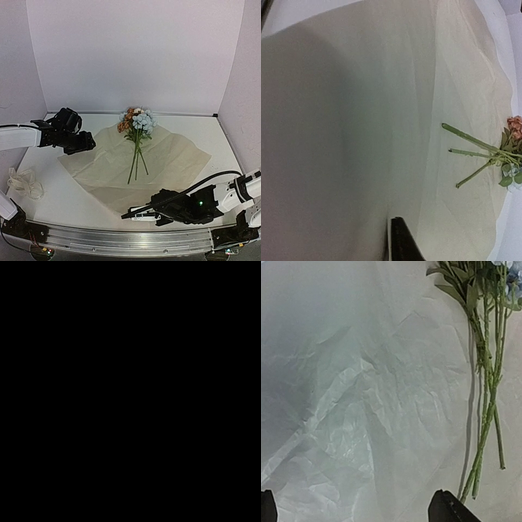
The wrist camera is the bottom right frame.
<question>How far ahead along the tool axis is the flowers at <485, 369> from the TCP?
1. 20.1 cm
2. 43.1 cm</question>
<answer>1. 20.1 cm</answer>
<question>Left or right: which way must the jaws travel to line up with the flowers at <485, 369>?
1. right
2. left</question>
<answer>1. right</answer>
